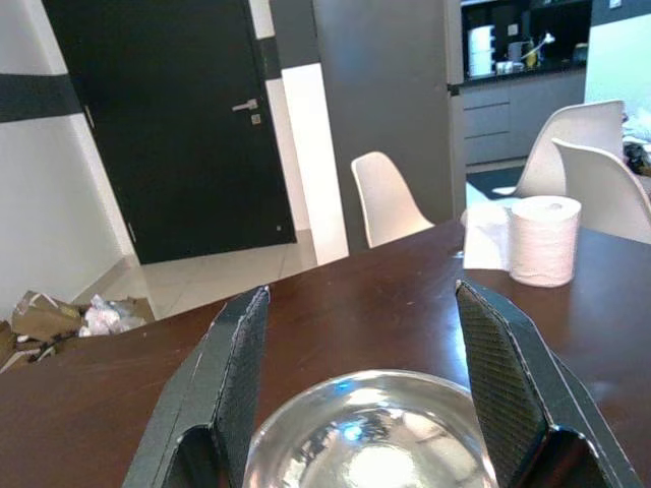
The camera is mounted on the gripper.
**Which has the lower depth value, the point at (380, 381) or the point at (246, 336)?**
The point at (246, 336) is nearer.

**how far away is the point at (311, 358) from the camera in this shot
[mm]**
Around 477 mm.

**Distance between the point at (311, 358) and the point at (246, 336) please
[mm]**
Roughly 407 mm.

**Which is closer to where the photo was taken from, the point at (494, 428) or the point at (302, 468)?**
The point at (494, 428) is nearer.

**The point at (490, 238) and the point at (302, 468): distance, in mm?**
Roughly 431 mm in a straight line.

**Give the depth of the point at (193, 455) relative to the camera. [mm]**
66 mm.

